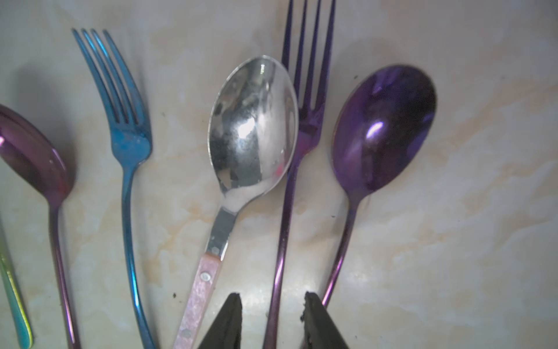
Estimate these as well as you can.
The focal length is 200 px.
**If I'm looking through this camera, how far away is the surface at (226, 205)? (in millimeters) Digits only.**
111

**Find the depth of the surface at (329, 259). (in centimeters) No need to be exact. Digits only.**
12

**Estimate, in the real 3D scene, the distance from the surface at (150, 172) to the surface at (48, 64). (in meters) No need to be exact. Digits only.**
0.07

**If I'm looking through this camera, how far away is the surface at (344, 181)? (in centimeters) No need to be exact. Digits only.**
10

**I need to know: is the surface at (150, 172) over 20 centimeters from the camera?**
No.

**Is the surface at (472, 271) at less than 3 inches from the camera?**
No.

